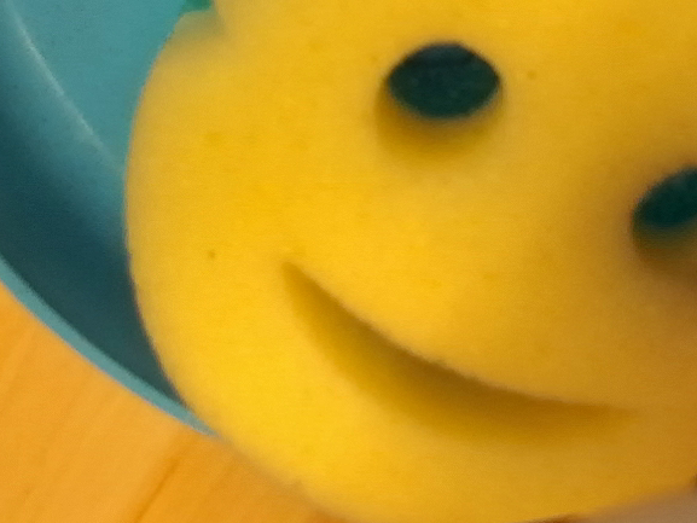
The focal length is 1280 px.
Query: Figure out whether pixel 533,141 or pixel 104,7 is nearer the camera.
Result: pixel 533,141
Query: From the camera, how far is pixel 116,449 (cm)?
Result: 23.4 cm
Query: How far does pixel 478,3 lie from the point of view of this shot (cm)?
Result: 14.4 cm
